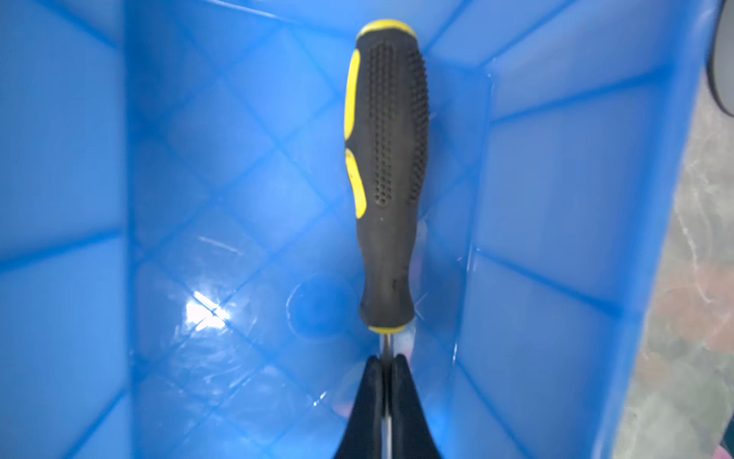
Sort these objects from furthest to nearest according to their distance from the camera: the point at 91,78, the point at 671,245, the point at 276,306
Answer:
1. the point at 671,245
2. the point at 276,306
3. the point at 91,78

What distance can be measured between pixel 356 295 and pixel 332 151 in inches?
2.02

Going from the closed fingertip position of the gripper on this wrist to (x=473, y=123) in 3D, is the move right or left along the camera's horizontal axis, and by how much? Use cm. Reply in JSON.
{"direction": "right", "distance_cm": 3.6}

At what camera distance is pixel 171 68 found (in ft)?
0.241

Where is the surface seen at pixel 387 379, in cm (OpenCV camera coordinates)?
(0.1, 4.9, 8.4)

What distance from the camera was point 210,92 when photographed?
0.077 m

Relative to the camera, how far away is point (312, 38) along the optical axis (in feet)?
0.269

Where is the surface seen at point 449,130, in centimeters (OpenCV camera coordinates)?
(2.5, -3.2, 9.9)

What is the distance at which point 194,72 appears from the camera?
75mm

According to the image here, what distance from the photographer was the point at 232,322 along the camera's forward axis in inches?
3.53

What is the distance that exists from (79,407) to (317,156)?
9.1 centimetres

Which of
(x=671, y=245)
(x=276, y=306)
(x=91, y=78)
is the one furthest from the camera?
(x=671, y=245)

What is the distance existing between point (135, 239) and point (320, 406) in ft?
0.281

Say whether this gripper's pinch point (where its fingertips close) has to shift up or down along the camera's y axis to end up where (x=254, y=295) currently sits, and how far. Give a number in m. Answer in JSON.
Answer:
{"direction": "up", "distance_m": 0.026}

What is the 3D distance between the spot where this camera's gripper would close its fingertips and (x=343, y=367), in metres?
0.018

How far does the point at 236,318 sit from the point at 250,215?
0.035m

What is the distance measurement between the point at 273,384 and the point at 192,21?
11.4cm

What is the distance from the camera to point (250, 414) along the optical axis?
0.317ft

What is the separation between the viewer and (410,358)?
0.366 feet

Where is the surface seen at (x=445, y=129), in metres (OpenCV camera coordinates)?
(0.024, -0.032, 0.098)

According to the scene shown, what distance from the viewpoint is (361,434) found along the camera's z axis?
0.198 feet

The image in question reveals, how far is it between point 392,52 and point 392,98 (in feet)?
0.035

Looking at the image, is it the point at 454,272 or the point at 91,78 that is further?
the point at 454,272

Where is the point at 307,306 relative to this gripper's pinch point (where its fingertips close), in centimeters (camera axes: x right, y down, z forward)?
(-2.7, -2.0, 0.1)

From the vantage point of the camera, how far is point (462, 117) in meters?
0.099

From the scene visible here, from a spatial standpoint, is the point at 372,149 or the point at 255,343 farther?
the point at 255,343
